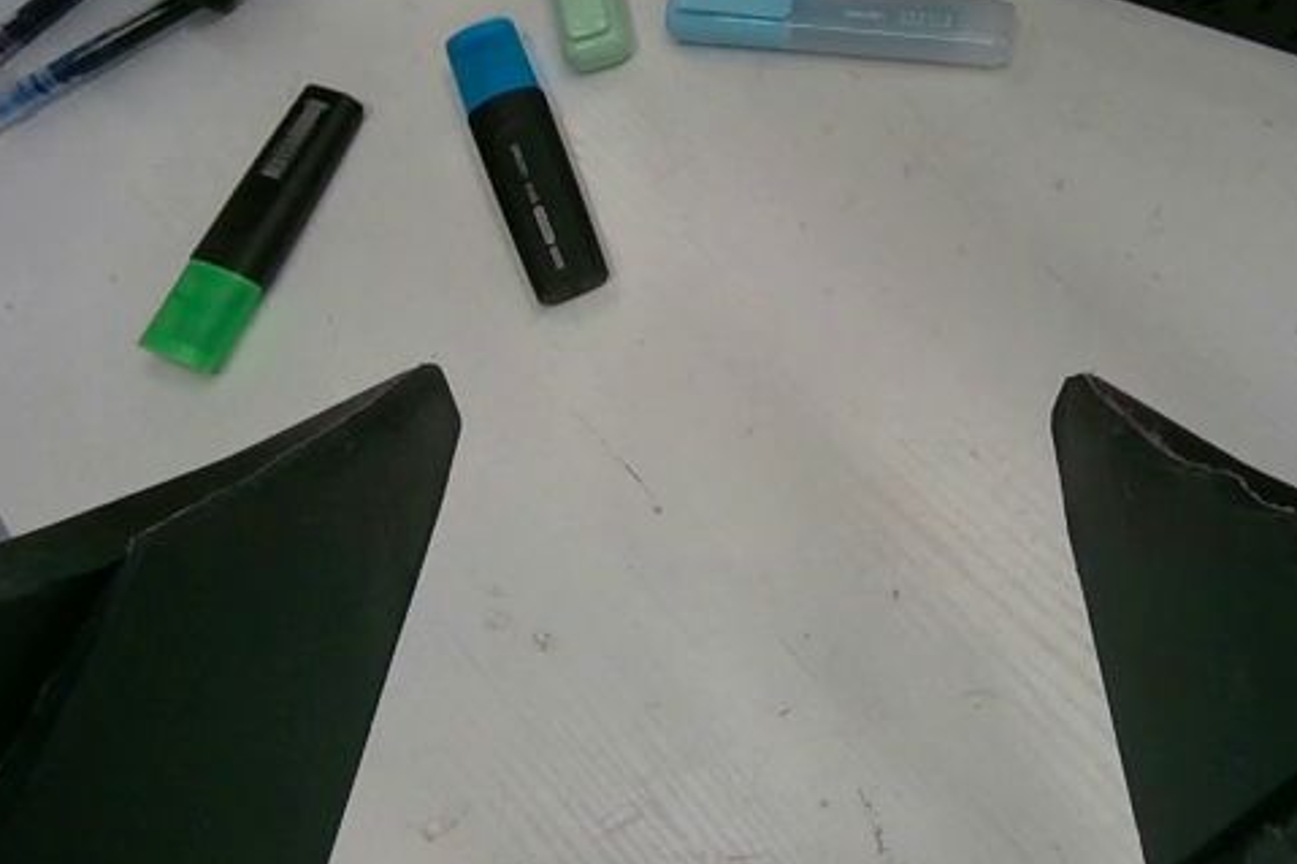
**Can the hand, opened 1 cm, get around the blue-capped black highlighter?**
No.

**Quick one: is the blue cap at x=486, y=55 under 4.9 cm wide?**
Yes.

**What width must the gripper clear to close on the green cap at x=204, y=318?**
About 2.5 cm.

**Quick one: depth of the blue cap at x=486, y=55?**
About 36.0 cm.

